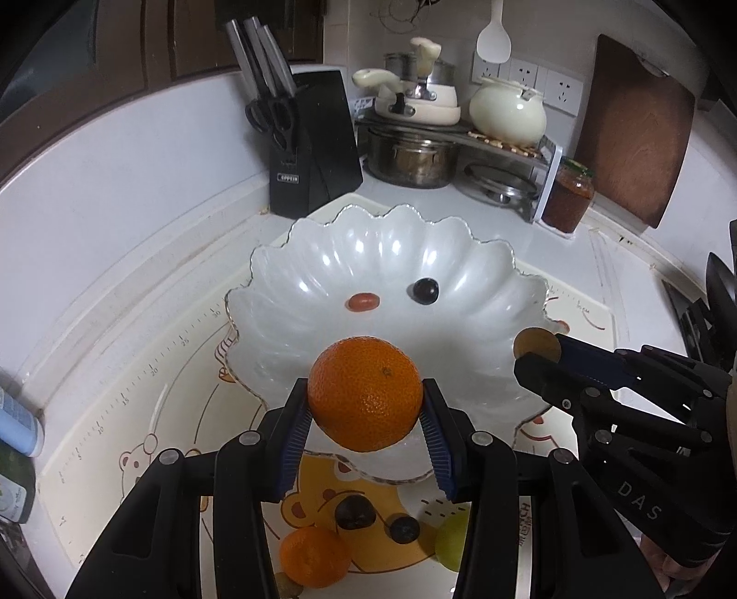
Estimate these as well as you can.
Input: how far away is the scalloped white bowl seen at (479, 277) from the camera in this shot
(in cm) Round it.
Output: 29 cm
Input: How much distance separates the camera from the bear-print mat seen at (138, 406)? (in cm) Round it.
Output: 21 cm
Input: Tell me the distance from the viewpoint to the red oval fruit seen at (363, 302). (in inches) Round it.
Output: 11 in
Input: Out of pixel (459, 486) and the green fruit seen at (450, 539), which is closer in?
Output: Pixel (459, 486)
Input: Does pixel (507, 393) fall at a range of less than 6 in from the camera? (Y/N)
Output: N
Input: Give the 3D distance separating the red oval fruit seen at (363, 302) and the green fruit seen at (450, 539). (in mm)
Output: 220 mm
